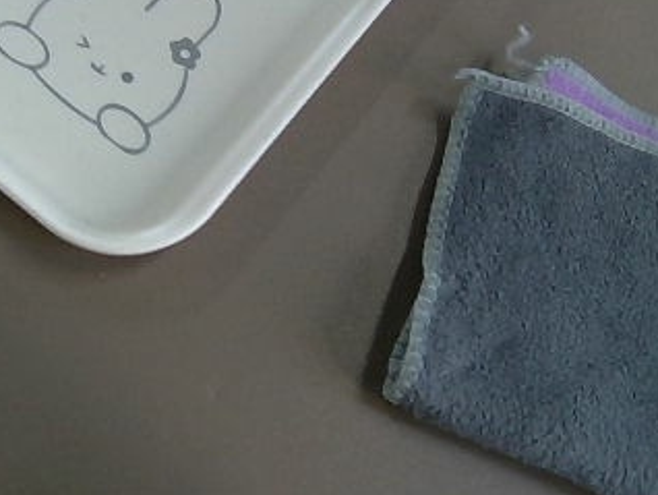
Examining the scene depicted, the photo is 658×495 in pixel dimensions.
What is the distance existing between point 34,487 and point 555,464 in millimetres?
150

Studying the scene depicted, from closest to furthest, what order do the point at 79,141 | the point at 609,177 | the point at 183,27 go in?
the point at 79,141 < the point at 183,27 < the point at 609,177

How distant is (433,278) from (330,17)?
0.094 metres

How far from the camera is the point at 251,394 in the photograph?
0.920ft

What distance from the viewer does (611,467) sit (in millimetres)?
293

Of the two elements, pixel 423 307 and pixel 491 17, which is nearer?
pixel 423 307

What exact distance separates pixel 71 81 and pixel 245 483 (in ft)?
0.432

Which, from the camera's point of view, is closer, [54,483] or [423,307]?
[54,483]

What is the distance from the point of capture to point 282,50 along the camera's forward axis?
0.311m

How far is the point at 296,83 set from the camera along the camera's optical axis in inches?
11.99

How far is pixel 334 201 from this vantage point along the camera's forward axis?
305 millimetres

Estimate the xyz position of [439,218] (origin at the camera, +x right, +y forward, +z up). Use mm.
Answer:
(34, 305, 9)

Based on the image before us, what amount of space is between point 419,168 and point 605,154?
0.202ft

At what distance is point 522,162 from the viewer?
0.316 metres

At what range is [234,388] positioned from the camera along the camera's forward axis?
279 millimetres

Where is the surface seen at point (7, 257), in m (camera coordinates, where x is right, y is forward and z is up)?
(-0.093, 0.270, -0.003)

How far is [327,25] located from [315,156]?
0.046 m

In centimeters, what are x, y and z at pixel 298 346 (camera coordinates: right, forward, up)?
(-0.9, 28.9, -3.0)

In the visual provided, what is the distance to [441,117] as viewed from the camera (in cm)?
32.4

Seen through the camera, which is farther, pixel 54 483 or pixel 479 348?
pixel 479 348

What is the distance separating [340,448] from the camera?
11.18 inches

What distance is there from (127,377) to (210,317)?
0.030 m

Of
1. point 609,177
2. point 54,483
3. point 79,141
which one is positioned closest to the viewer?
point 54,483
